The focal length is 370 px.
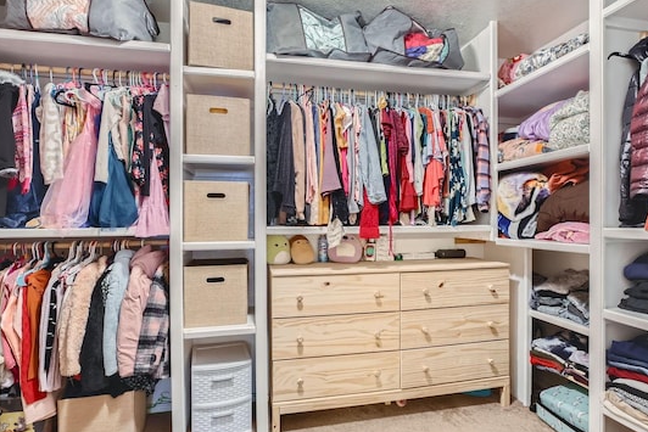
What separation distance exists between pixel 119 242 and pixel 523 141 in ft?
7.43

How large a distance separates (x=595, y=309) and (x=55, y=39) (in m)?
2.61

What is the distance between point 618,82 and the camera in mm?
1463

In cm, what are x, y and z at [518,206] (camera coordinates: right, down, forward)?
(107, -5, 205)

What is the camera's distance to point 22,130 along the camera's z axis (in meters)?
1.74

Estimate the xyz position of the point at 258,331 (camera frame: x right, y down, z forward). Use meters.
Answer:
(-0.33, 0.58, 1.86)

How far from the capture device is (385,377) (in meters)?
1.95

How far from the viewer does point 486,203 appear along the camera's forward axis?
2.21 meters

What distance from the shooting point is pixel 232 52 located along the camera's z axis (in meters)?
1.86

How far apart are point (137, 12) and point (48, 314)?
1444mm

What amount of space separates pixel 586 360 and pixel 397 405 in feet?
3.27

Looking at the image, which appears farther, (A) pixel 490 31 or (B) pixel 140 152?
(A) pixel 490 31

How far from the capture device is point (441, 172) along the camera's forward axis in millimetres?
2082

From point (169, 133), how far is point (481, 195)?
5.69ft

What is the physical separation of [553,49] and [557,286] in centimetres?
122

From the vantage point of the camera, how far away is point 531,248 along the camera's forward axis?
86.3 inches

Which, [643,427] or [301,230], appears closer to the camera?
[643,427]

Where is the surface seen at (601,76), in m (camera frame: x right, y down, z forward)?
(1.08, -0.55, 1.46)

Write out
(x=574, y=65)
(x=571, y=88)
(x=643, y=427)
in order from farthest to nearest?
(x=571, y=88)
(x=574, y=65)
(x=643, y=427)

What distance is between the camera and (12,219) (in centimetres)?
176

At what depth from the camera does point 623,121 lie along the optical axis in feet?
4.77

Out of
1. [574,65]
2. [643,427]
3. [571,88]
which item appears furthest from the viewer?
[571,88]

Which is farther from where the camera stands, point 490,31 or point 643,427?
point 490,31
